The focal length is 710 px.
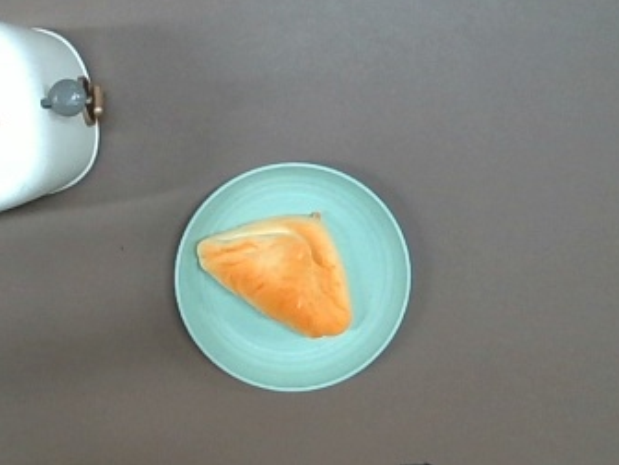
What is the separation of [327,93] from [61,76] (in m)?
0.221

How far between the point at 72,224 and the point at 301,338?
0.225 metres

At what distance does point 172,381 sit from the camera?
0.643 m

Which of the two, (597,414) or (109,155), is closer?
(109,155)

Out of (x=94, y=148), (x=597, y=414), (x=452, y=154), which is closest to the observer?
(x=94, y=148)

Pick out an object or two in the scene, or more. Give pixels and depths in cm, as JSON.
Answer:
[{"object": "toaster", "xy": [21, 133], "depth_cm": 43.4}]

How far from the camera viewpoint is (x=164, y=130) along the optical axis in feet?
1.965

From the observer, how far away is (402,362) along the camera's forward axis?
0.654 meters

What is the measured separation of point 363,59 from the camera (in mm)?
600

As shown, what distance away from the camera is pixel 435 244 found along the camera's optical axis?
63.5 cm

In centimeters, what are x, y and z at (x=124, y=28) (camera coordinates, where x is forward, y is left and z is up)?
(58.0, 15.6, 17.1)

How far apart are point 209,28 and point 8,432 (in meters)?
0.413

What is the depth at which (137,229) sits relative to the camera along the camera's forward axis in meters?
0.614

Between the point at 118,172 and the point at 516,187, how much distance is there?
0.344 meters

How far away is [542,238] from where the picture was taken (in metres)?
0.641

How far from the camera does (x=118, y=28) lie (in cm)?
58.0

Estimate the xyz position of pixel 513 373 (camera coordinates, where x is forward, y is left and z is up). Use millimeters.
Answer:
(664, -182, -127)

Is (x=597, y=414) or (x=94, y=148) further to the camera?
(x=597, y=414)
